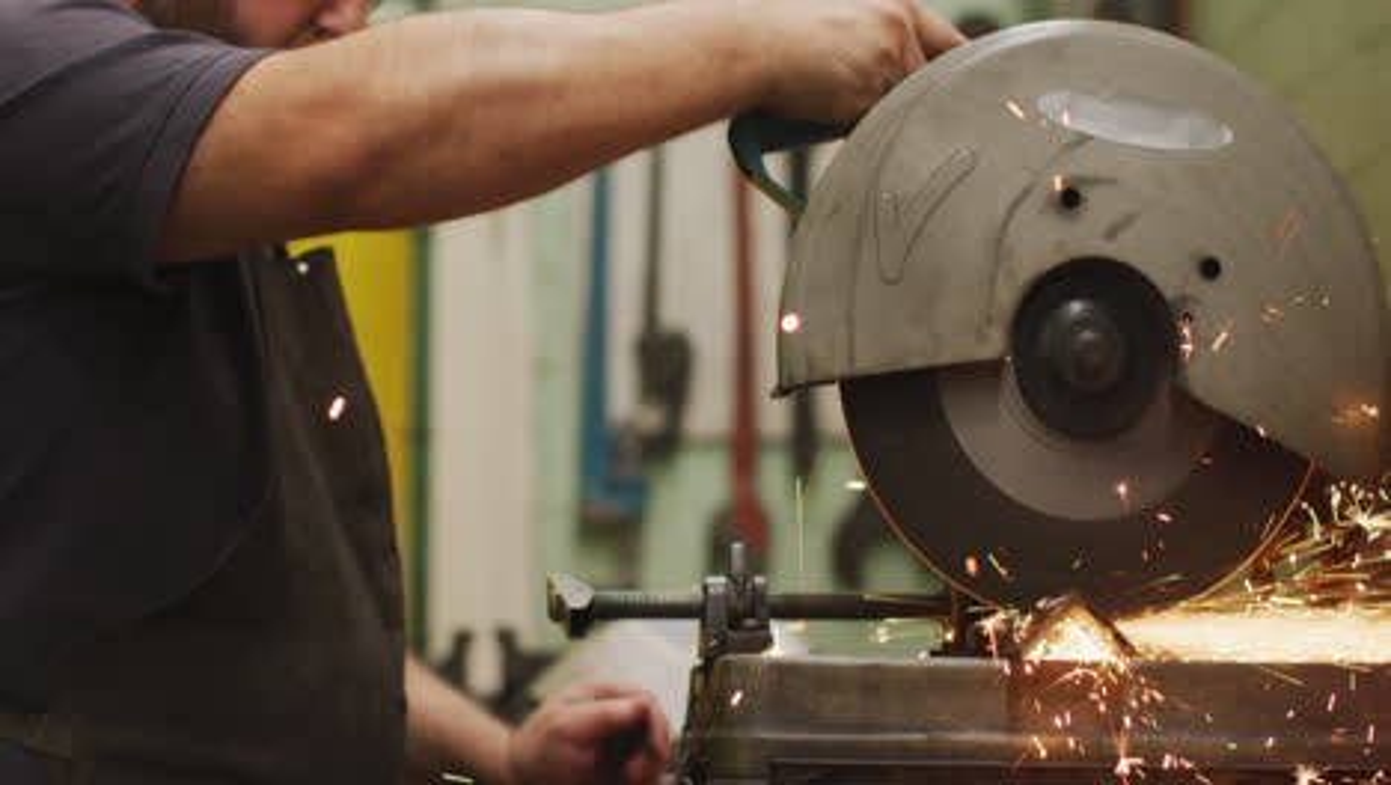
<question>In three-dimensional space, how far apart are the abrasive cutting disc @ <1062, 492> and the black handle grip @ <768, 141> in cm?</question>
<answer>~35 cm</answer>
<question>In this picture, how far from the camera is the black handle grip @ <768, 141> in cm?</question>
<answer>Depth: 132 cm.</answer>
<question>Determine whether the black handle grip @ <768, 141> is narrower than 3.5 cm. Write 1 for yes and 0 for no.</question>
<answer>0</answer>
